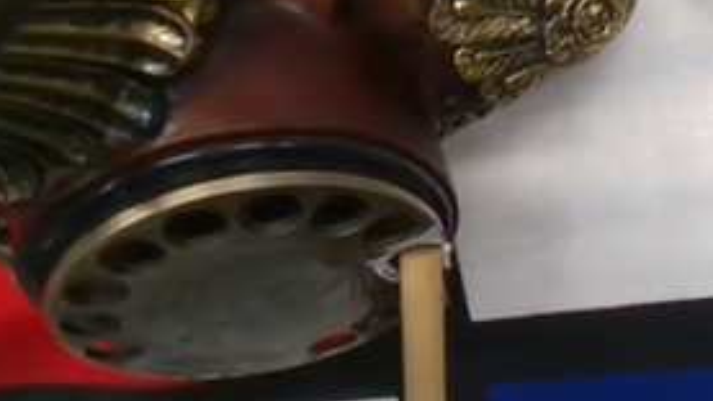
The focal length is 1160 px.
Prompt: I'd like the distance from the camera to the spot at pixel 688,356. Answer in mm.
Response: ~315 mm.

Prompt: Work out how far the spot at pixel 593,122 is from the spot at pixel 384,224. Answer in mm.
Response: ~89 mm.

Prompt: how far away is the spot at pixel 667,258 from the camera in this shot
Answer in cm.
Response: ~30.6 cm.

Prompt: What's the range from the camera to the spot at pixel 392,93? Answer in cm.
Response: ~23.7 cm.

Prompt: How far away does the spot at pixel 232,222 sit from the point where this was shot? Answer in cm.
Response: ~21.8 cm.

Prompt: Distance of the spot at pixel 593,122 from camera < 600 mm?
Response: Yes.

